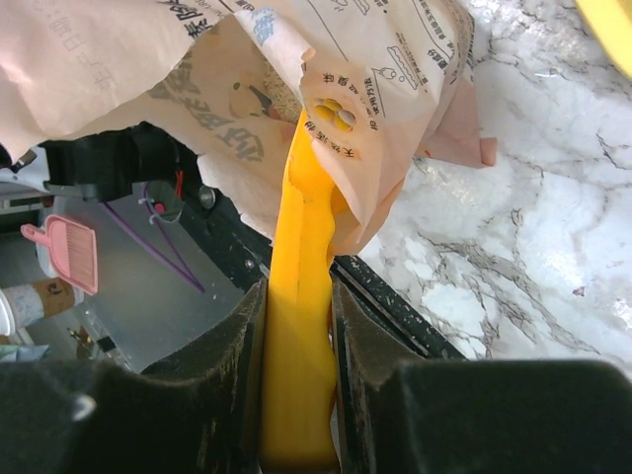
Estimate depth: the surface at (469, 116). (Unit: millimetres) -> 285 mm
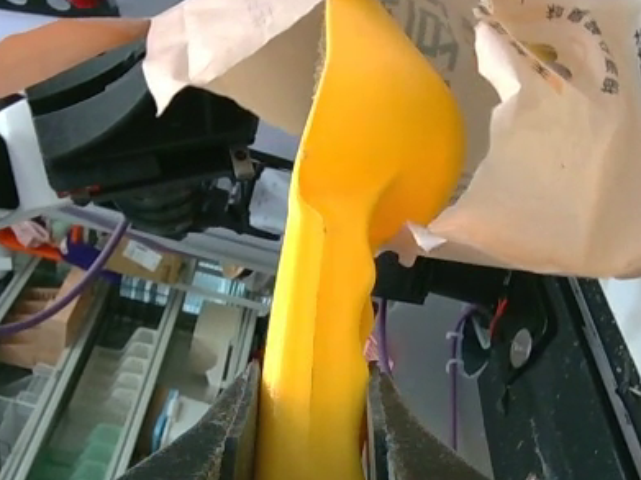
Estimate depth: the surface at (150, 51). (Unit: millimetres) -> 233 mm
